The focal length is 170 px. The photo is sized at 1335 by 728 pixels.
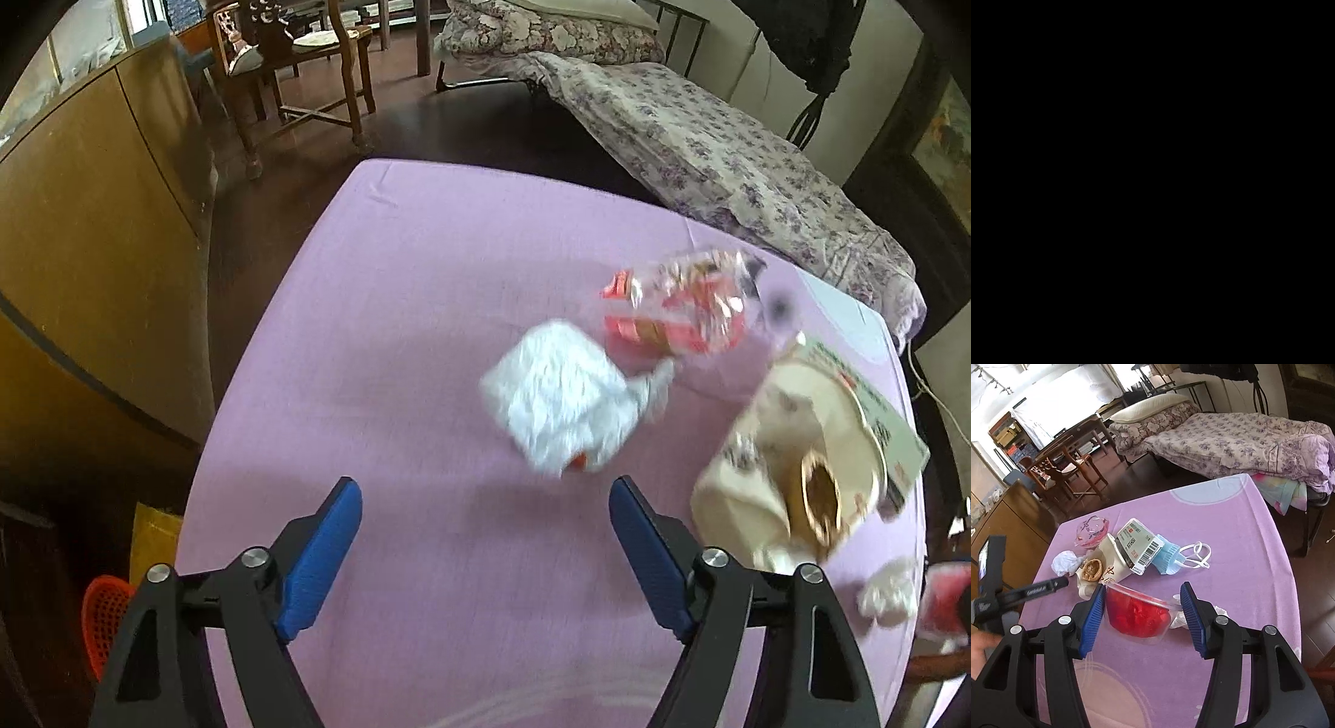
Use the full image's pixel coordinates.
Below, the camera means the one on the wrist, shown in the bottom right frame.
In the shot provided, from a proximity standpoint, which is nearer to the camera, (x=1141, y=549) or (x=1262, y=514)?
(x=1141, y=549)

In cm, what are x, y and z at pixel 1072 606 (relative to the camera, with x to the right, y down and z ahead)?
(-12.7, 9.7, 24.1)

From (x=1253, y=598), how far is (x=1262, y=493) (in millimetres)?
546

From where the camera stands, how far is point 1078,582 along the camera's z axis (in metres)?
0.223

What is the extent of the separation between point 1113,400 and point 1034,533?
3.057 metres

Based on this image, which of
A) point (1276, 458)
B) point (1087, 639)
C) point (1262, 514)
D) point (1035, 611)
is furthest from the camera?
point (1276, 458)

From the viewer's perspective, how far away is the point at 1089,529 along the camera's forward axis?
27.8 centimetres

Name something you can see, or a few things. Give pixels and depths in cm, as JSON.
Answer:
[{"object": "purple table", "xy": [1241, 543], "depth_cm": 19.4}, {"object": "blue face mask", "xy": [1169, 557], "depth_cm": 18.1}, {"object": "boxed carton", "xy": [1140, 546], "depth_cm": 18.8}]

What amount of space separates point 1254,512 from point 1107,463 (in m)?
2.372

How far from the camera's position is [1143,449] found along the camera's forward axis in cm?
115.8

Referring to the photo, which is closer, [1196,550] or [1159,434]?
[1196,550]

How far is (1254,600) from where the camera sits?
0.492ft

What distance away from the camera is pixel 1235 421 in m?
0.837

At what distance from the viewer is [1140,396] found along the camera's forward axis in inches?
85.46

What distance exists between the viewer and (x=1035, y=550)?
90.6 cm

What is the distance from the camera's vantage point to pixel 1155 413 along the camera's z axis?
110.9cm

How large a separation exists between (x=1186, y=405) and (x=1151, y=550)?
1.601 metres

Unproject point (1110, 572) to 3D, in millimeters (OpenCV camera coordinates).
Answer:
(-49, 32, 197)
